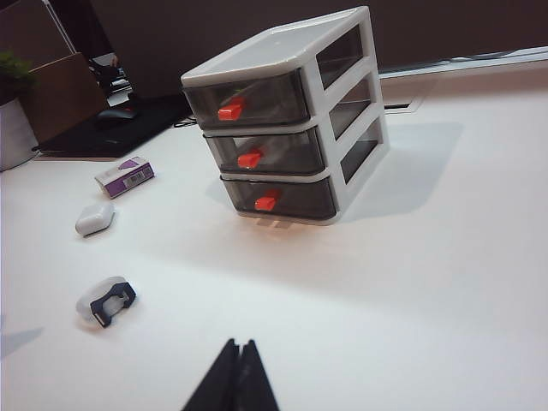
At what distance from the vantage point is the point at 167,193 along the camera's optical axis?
1.817 feet

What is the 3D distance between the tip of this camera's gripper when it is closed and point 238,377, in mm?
6

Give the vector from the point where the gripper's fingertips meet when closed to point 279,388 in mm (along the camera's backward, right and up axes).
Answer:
(-152, 9, -80)

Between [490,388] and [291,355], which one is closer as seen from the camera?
[490,388]

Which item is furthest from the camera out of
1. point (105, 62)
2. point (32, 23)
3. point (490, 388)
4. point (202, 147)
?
point (105, 62)

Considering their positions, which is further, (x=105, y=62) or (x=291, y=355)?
(x=105, y=62)

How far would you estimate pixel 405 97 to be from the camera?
59.1 centimetres

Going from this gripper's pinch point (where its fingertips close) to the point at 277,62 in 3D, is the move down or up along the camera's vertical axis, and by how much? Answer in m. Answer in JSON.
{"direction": "up", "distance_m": 0.148}

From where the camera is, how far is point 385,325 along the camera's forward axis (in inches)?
10.39

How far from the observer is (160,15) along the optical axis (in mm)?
857

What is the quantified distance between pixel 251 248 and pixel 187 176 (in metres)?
0.241

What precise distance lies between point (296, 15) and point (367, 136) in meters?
0.360

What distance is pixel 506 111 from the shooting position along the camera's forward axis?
464 mm

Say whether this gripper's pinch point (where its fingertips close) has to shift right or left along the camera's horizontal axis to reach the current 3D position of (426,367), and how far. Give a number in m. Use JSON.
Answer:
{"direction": "right", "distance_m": 0.097}

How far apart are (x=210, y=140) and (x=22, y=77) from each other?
0.822m

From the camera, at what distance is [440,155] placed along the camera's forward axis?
0.426 metres

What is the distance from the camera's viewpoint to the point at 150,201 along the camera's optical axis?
54.5 cm

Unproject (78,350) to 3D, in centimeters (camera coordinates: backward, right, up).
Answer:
(-33.2, -17.0, -12.4)

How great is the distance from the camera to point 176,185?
1.860ft

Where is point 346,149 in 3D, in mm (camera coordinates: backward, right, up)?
(-377, 65, 53)

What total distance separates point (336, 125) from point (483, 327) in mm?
222

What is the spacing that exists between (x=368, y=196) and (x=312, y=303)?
0.480 feet

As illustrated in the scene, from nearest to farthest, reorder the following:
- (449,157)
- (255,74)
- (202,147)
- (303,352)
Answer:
(303,352) < (255,74) < (449,157) < (202,147)

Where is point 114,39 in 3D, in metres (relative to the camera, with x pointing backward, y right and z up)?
(-0.986, -0.415, 0.414)

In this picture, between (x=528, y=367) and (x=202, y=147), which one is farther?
(x=202, y=147)

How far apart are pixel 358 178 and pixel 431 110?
0.194 meters

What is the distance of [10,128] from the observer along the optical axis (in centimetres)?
92.5
